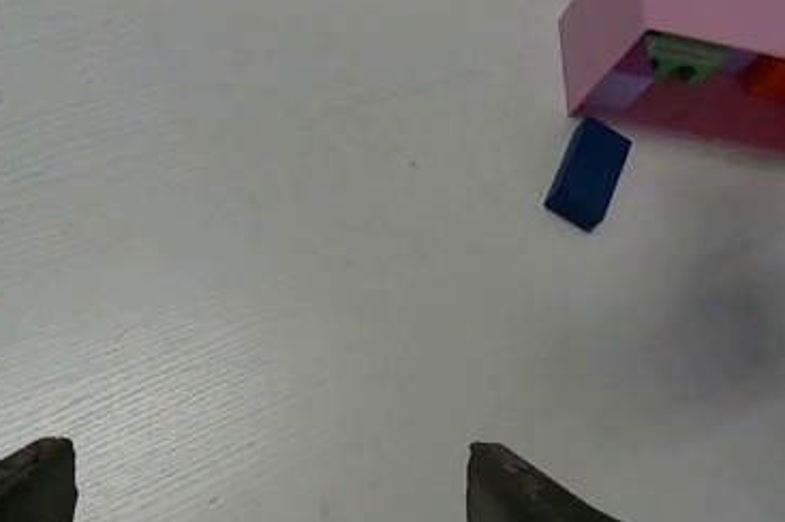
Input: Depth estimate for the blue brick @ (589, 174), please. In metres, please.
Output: 0.449m.
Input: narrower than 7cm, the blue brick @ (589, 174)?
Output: Yep.
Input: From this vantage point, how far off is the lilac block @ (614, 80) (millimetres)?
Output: 453mm.
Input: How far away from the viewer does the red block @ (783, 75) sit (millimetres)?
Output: 470mm.
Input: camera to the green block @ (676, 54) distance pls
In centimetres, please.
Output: 43.5cm.
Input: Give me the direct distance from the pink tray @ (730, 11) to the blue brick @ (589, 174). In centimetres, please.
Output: 10.7cm.
